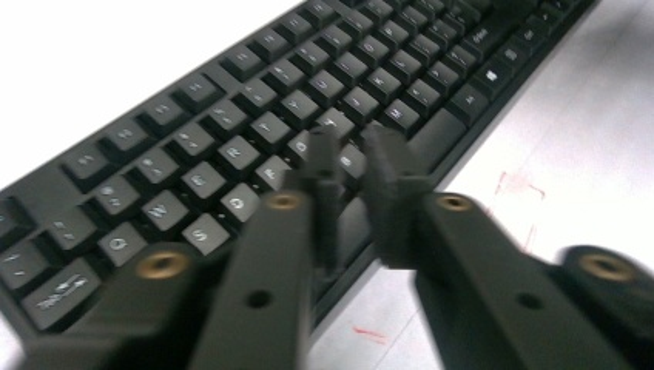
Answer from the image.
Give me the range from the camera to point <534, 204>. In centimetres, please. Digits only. 17.2
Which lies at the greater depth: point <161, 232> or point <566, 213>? point <566, 213>
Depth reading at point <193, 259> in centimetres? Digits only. 6.5
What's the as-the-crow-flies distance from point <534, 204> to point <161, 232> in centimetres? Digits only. 17.7
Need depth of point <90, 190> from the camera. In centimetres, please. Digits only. 13.6
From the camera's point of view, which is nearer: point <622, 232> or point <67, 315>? point <67, 315>
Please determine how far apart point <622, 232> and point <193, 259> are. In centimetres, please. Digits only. 20.5
